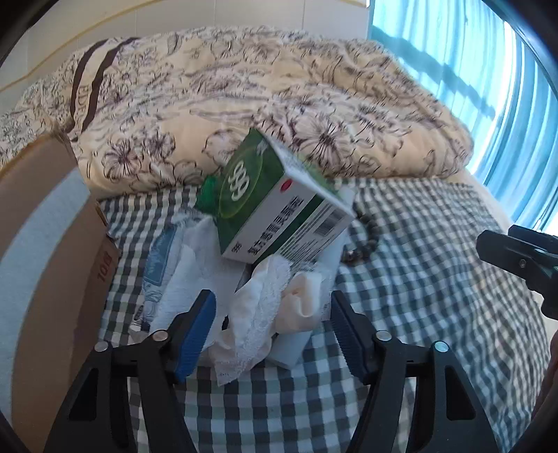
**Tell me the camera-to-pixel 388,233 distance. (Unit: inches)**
8.9 inches

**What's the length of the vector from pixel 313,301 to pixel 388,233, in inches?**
6.5 inches

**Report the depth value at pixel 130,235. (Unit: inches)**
8.4 inches

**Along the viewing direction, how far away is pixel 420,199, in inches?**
10.1 inches

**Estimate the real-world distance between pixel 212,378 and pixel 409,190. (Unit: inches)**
13.2 inches

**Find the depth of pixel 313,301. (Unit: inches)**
4.5 inches

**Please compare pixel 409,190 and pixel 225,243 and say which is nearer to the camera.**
Pixel 225,243

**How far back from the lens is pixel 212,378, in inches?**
4.9 inches

